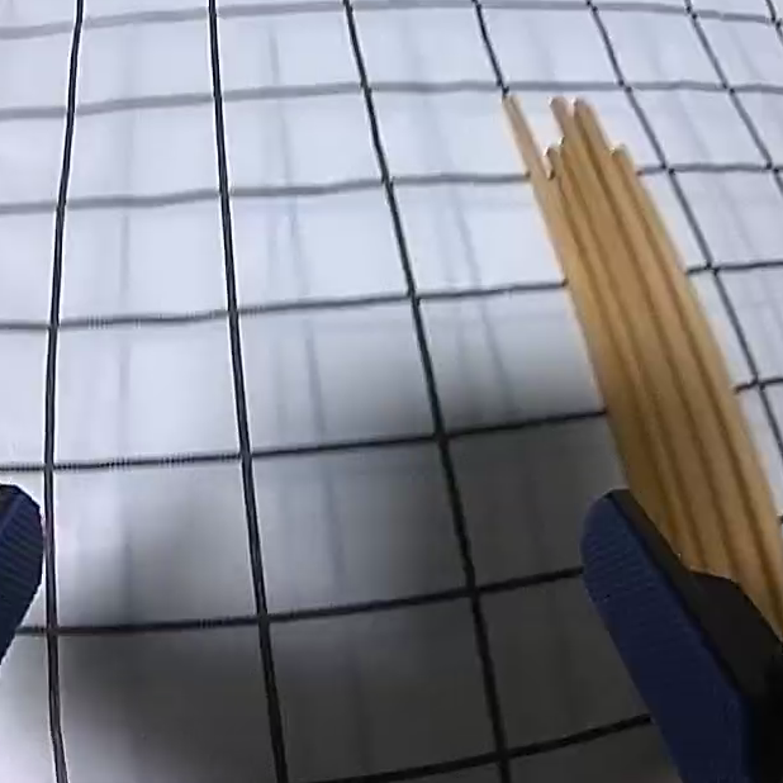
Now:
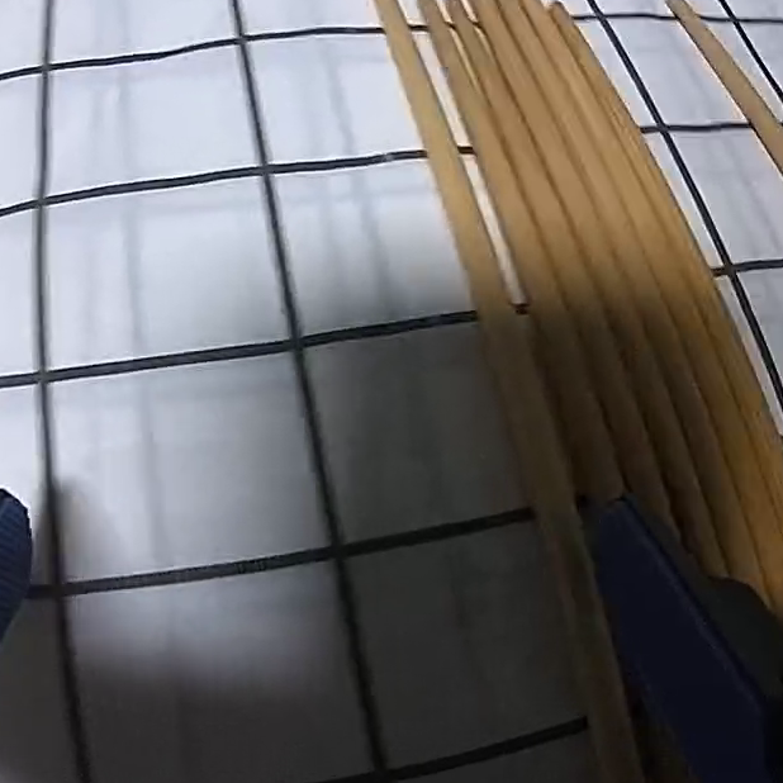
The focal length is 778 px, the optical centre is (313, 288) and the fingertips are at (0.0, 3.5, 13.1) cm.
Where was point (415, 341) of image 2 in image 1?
[529, 437]
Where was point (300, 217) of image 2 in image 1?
[441, 337]
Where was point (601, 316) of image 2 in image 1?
[658, 419]
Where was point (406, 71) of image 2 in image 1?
[516, 215]
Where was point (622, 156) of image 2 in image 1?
[675, 289]
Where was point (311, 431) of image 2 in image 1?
[453, 503]
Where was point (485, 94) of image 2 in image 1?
[576, 235]
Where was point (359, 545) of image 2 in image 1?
[487, 587]
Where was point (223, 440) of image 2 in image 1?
[387, 508]
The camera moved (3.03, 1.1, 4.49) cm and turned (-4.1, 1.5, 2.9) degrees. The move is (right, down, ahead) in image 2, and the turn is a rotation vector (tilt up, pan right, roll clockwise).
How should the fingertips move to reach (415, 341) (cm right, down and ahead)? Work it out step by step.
Match in image 1: (529, 437)
Lens distortion: too large to triangulate
Depth by eye ~ 14.2 cm
Right of the camera = (x - centre x) * depth / focal length = (415 - 313) * 14.2 / 778 = 1.9 cm
Down from the camera = (y - centre y) * depth / focal length = (341 - 288) * 14.2 / 778 = 1.0 cm
Offset = (right, down, depth) - fingertips = (1.9, 1.0, 14.2) - (0.0, 3.5, 13.1) = (1.9, -2.5, 1.1) cm
Would the fingertips close on that exact spot? no
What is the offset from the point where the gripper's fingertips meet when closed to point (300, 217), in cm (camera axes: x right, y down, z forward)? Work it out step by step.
Match in image 1: (441, 337)
Lens distortion: small
With the camera's turn undone = (441, 337) rotated by (4.1, -1.5, -2.9) degrees = (421, 275)
Shift in x = 421 - 300 = 121 px
Pixels from centre = 421 - 313 = 108 px
Depth = (focal length * move right - pixels from centre * move ahead) / shift = (778 * 3.03 - 108 * 4.49) / 121 = (2357.34 - 484.92) / 121 = 1872.42 / 121 = 15.5 cm
Right of the camera = (x - centre x) * depth / focal length = (300 - 313) * 15.5 / 778 = -0.3 cm
Down from the camera = (y - centre y) * depth / focal length = (217 - 288) * 15.5 / 778 = -1.4 cm
Offset = (right, down, depth) - fingertips = (-0.3, -1.4, 15.5) - (0.0, 3.5, 13.1) = (-0.3, -4.9, 2.4) cm
Would the fingertips close on that exact spot? no
